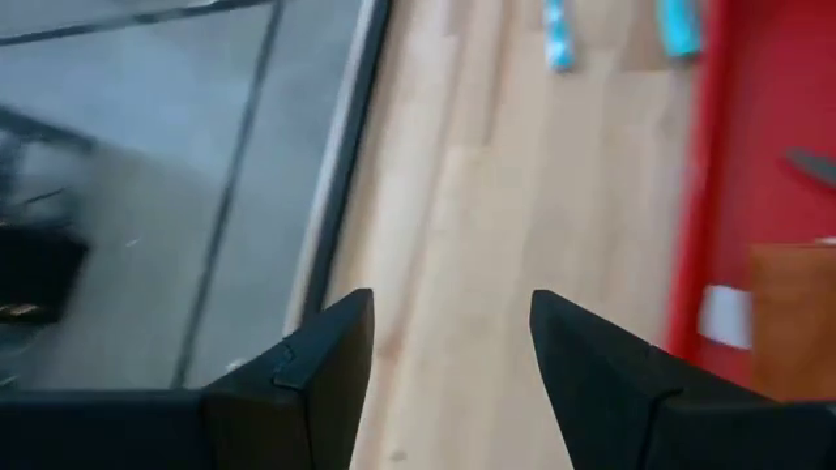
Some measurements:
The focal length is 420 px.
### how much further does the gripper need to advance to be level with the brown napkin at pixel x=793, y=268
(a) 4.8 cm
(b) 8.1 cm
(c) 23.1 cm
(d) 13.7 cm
(d)

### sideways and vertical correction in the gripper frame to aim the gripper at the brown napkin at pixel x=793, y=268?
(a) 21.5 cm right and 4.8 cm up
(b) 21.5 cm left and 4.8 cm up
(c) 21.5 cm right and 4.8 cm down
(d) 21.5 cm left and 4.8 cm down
(c)

